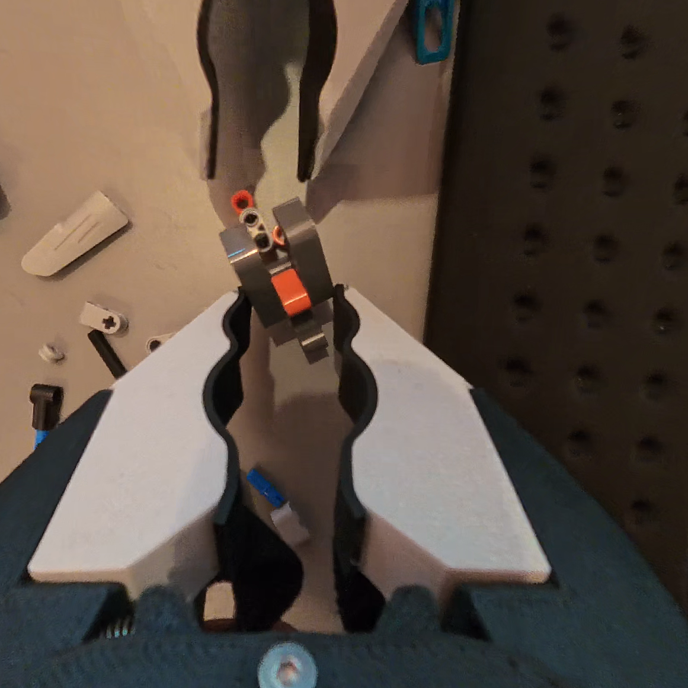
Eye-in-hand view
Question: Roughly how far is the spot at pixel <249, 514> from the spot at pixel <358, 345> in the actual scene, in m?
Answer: About 0.105 m.

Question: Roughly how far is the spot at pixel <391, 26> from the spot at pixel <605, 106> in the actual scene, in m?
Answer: About 0.086 m.

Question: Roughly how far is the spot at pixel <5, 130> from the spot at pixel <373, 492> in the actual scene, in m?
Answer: About 0.180 m.

